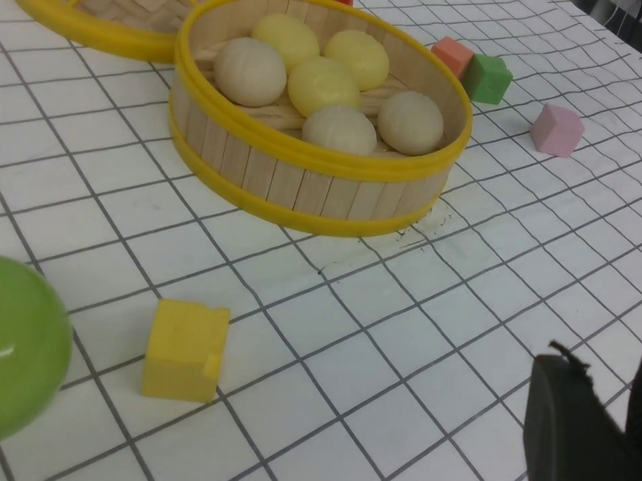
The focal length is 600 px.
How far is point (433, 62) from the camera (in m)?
0.516
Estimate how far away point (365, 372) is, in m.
0.340
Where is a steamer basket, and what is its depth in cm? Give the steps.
Location: (328, 192)
Endpoints: (175, 60), (449, 170)
Span in pixels = √((449 − 175)² + (170 − 60)²) = 295 px
Physical span ≈ 19.5 cm
Depth = focal length × physical span / span in pixels = 600 × 19.5 / 295 = 39.7 cm
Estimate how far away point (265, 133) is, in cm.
36.1
